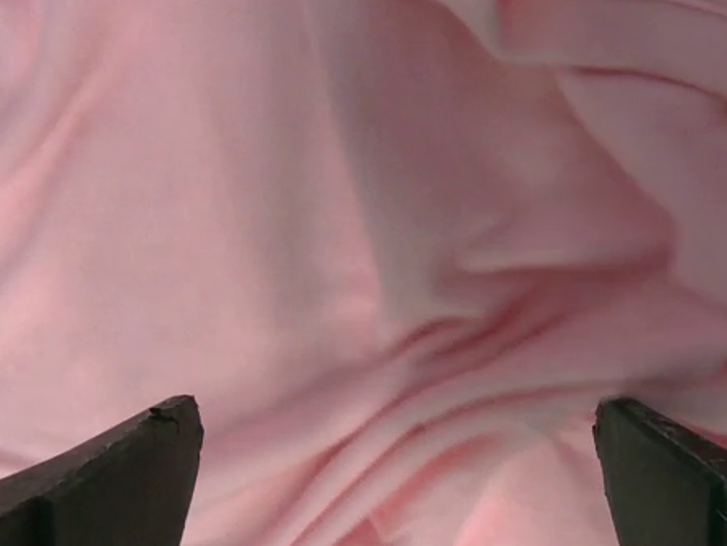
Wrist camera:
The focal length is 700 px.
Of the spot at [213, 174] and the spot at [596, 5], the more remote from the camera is the spot at [213, 174].
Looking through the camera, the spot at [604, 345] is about 15.3 cm away.
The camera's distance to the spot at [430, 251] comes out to 16.6 cm.
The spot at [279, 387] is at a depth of 19.9 cm.
